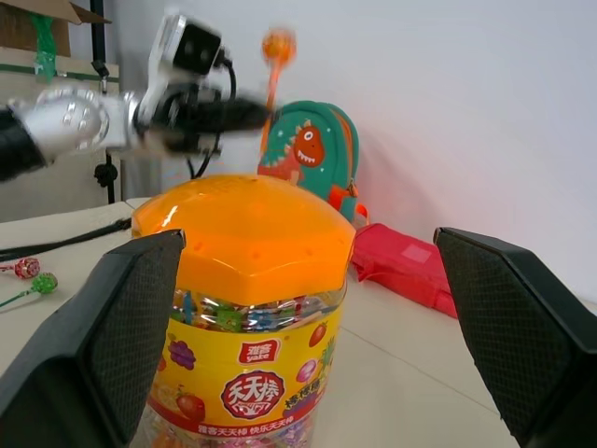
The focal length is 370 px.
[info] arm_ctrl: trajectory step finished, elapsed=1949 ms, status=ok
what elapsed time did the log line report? 1949 ms
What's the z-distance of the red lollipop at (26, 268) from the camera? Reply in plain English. Its depth is about 44.4 centimetres.
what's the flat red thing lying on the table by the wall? it looks like a red fabric pouch or bag.
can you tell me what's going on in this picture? a gripper faces a big candy jar with an orange lid on a pale table, while another robot arm, an orange lollipop, a teal kids' backpack and a red pouch show up behind it.
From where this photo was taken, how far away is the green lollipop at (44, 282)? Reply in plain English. That's 43.4 centimetres.
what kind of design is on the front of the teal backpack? it has a red cartoon dinosaur with a toothy grin on it.
